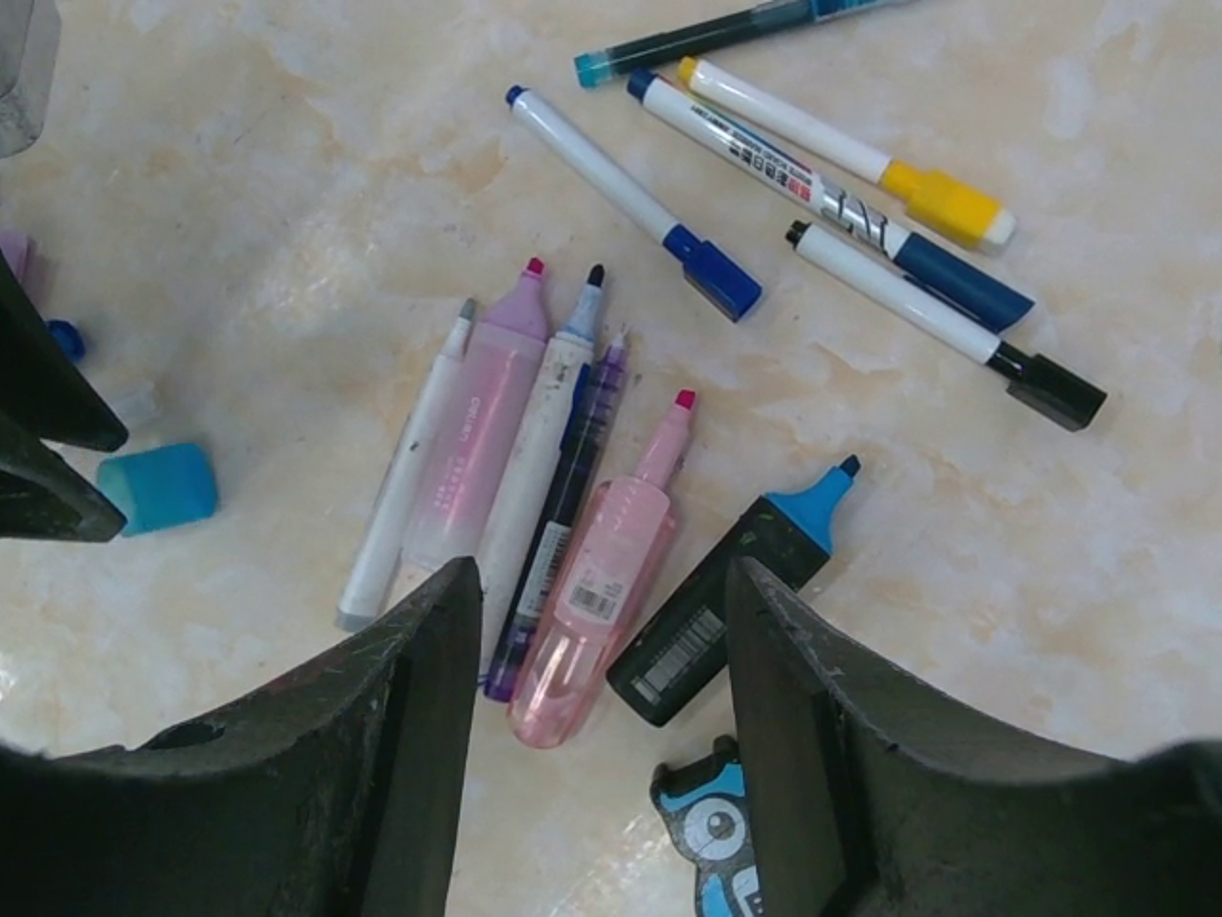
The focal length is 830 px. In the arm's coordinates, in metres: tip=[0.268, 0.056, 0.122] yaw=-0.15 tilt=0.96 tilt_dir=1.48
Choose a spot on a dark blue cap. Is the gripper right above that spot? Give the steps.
Dark blue cap: at (718, 277)
Spot straight below the gripper: (640, 562)
Offset right in the picture: about 0.025 m
Offset up in the picture: about 0.085 m
Picture right, in the arm's axes = (cos(yaw), sin(yaw)) = (cos(-0.15), sin(-0.15)) = (0.989, -0.149)
Picture up, in the arm's axes = (-sin(yaw), cos(yaw)) = (0.149, 0.989)
Move = offset right * picture right + offset up * picture up = 0.025 * (0.989, -0.149) + 0.085 * (0.149, 0.989) = (0.037, 0.080) m
Target = tip + move = (0.268, 0.056) + (0.037, 0.080) = (0.305, 0.136) m
Length of the move = sqrt(0.037^2 + 0.080^2) = 0.088 m
Lined up (within 0.02 m)? 0.088 >= 0.02, so no
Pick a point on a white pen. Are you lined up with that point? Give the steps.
White pen: at (403, 476)
Spot straight below the gripper: (640, 562)
Offset right in the picture: about -0.074 m
Offset up in the picture: about 0.026 m
Picture right, in the arm's axes = (cos(yaw), sin(yaw)) = (cos(-0.15), sin(-0.15)) = (0.989, -0.149)
Picture up, in the arm's axes = (-sin(yaw), cos(yaw)) = (0.149, 0.989)
Move = offset right * picture right + offset up * picture up = -0.074 * (0.989, -0.149) + 0.026 * (0.149, 0.989) = (-0.069, 0.037) m
Target = tip + move = (0.268, 0.056) + (-0.069, 0.037) = (0.199, 0.093) m
Length of the move = sqrt((-0.069)^2 + 0.037^2) = 0.078 m
Lined up (within 0.02 m)? 0.078 >= 0.02, so no
